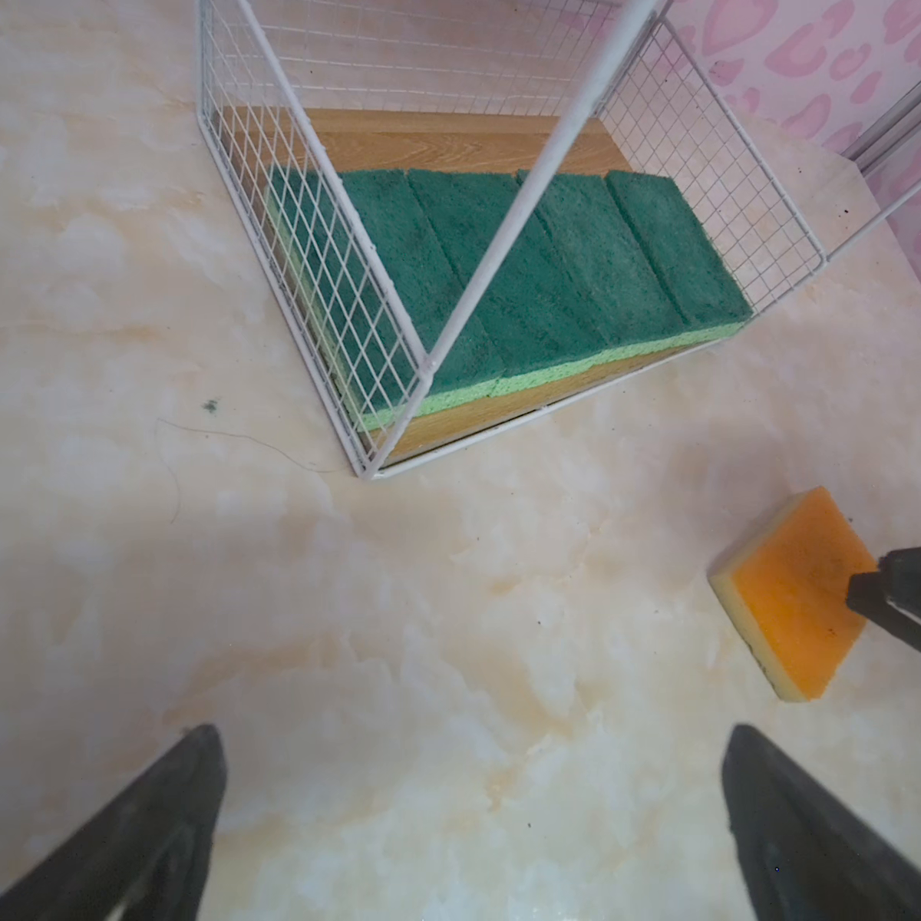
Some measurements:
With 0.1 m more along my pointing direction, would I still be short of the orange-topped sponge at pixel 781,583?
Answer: yes
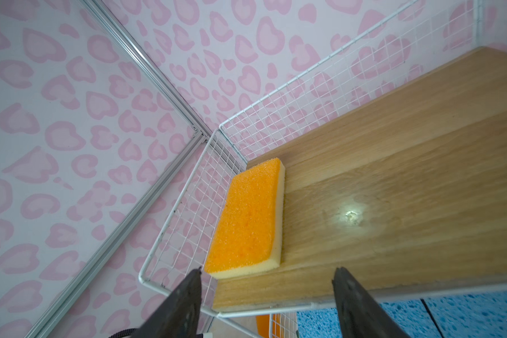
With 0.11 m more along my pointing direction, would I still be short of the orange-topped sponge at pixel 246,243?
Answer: no
